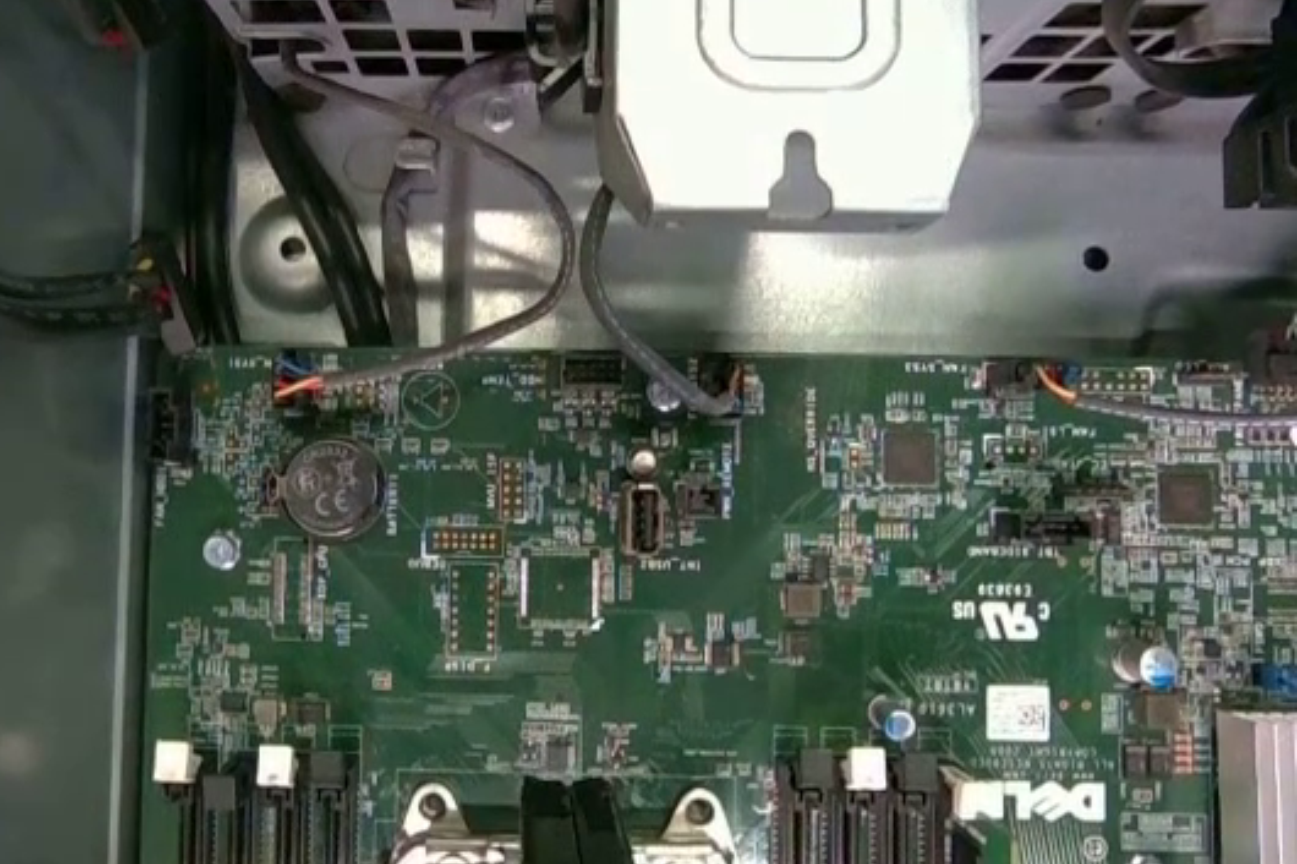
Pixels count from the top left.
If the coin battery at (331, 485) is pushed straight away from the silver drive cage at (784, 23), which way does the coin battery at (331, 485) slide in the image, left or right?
left
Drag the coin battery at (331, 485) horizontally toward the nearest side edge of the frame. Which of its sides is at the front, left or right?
left
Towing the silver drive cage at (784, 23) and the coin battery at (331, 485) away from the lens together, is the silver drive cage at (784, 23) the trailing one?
yes
